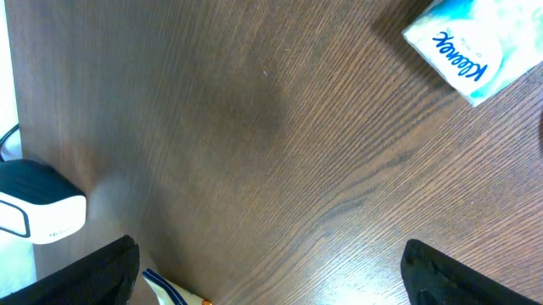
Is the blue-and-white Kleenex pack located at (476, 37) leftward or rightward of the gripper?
right
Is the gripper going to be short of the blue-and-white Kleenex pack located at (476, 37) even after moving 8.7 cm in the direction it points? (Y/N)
N
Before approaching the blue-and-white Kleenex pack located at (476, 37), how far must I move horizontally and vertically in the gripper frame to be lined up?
9.2 cm right; 6.7 cm up
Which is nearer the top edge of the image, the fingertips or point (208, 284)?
the fingertips
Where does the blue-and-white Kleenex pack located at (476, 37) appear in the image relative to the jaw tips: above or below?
above
